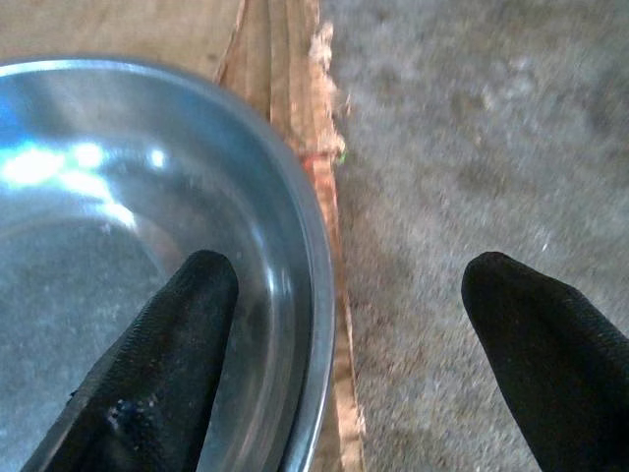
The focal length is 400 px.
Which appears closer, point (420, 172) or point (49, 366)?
point (49, 366)

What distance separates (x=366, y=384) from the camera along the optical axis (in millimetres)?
106

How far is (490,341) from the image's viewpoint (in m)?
0.09

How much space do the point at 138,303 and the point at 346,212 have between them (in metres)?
0.07

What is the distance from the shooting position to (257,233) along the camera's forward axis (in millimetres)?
117

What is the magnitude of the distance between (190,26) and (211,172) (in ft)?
0.27

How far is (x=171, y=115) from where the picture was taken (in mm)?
126

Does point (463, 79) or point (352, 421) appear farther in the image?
point (463, 79)

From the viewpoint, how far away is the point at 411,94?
0.522 ft

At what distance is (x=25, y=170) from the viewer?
0.13m

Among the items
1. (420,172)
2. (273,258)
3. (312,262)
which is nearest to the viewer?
(312,262)

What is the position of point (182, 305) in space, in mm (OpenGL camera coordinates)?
(-25, -14, -74)

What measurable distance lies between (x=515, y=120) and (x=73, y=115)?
0.16 m

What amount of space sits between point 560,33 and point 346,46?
94 millimetres

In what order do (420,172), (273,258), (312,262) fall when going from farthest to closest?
(420,172)
(273,258)
(312,262)

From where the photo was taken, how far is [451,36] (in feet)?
0.58

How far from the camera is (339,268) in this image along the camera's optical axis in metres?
0.12

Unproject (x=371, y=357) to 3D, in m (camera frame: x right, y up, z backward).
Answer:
(0.015, -0.034, -0.110)

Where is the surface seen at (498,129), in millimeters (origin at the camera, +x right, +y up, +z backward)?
(69, 38, -150)

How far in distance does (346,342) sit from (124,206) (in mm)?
83

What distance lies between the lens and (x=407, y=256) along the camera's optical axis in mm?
125
